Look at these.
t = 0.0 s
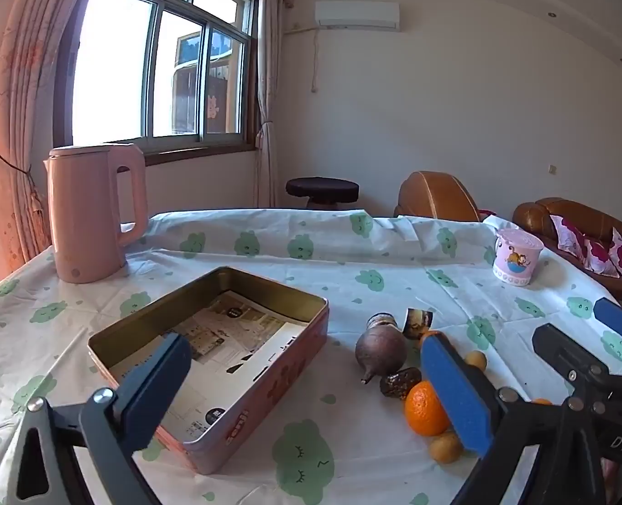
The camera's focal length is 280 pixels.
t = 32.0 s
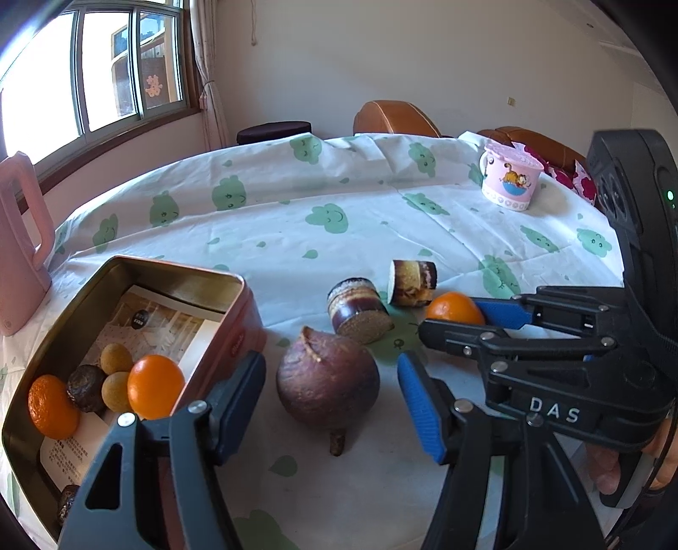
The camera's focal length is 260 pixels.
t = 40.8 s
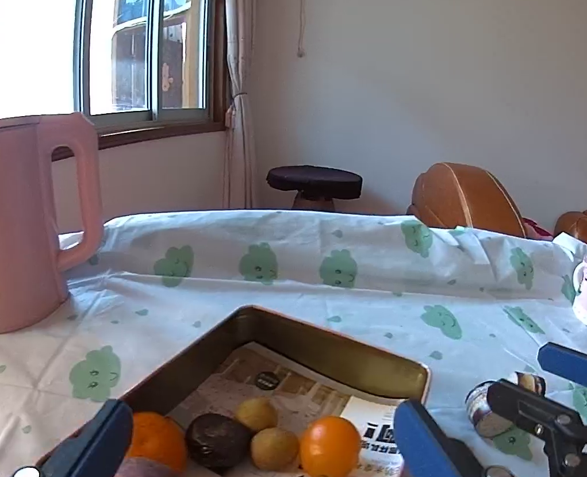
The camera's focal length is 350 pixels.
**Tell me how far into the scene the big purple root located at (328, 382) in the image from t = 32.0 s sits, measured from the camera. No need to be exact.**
10 cm

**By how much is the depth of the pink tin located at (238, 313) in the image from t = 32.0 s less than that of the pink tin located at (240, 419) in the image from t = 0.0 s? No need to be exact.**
4 cm

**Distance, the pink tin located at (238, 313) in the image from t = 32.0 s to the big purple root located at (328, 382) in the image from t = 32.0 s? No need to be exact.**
6 cm

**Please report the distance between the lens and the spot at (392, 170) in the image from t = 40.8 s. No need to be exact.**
246 cm

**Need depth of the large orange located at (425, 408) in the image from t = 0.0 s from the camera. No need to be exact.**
17 cm

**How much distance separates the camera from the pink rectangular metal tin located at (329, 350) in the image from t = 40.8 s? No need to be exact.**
25 cm

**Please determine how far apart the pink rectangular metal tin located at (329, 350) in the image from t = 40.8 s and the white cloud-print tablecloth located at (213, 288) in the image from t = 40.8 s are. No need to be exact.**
17 cm

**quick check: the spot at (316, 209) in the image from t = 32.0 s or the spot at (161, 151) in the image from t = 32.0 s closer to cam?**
The spot at (316, 209) in the image from t = 32.0 s

